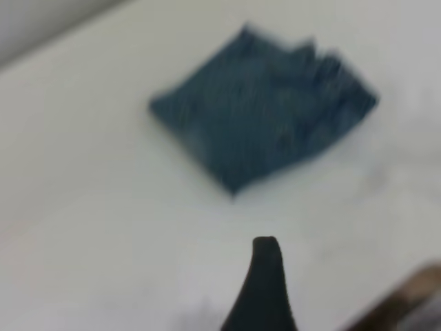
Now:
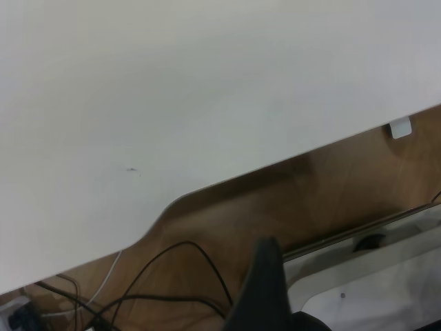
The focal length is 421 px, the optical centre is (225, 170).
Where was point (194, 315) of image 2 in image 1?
out of view
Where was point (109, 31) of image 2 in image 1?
out of view
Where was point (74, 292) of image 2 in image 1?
out of view
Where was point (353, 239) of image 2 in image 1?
out of view
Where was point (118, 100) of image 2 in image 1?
out of view
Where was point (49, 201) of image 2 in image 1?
out of view
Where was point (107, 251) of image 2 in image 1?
out of view
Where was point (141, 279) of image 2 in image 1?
out of view
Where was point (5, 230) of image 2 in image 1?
out of view
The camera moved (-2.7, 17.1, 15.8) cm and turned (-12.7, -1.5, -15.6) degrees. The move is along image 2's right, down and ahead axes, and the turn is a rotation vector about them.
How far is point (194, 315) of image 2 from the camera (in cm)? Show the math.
Same point in image 1: out of view, so can't triangulate
Depth ≈ 108.5 cm
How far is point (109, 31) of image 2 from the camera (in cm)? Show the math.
Same point in image 1: out of view, so can't triangulate
Depth ≈ 31.8 cm
